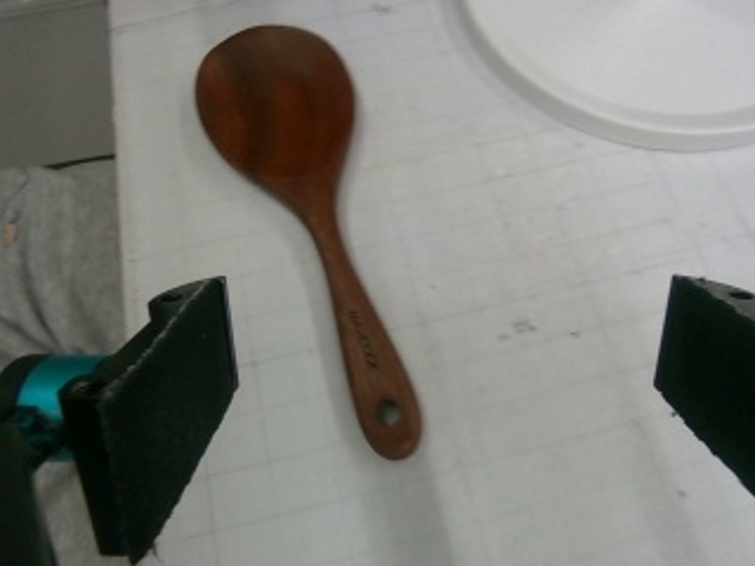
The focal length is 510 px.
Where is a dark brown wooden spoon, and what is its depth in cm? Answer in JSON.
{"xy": [274, 88], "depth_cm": 24.1}
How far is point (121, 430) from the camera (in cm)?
6.4
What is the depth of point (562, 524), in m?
0.185
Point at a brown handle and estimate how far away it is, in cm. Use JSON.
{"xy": [383, 395], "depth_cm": 18.9}
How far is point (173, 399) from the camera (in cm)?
7.5
